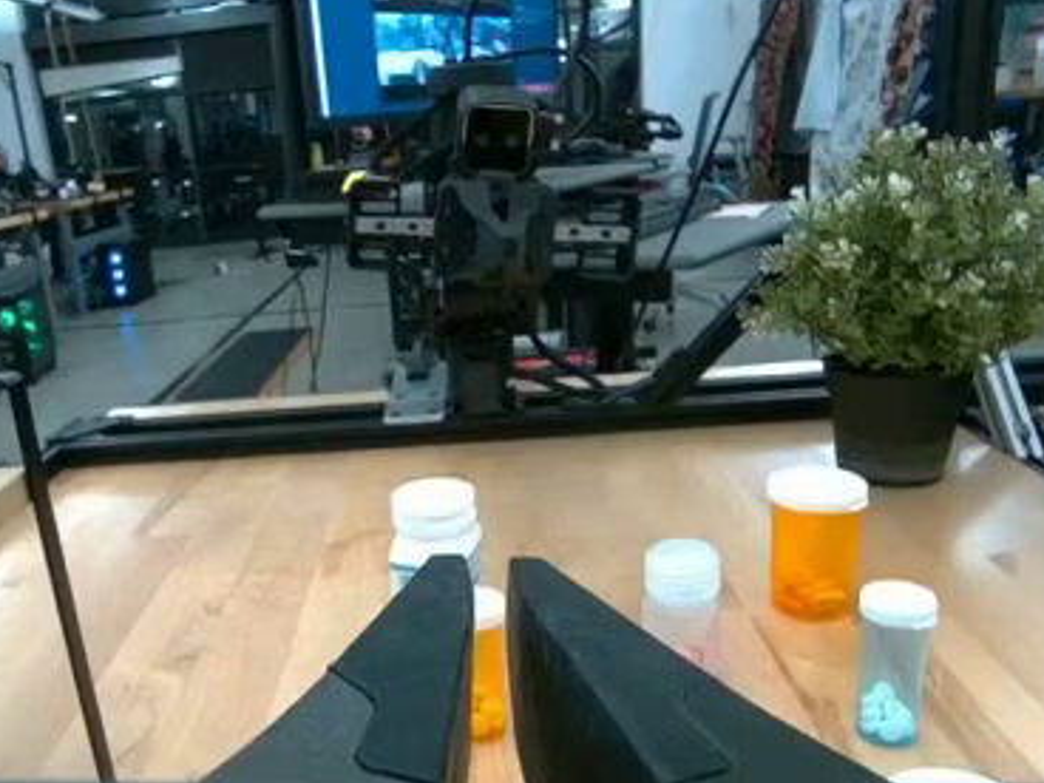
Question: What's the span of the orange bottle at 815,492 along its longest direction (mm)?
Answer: Lengthwise, the orange bottle at 815,492 comes in at around 74 mm.

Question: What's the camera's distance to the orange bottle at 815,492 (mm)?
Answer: The range from the camera to the orange bottle at 815,492 is 441 mm.

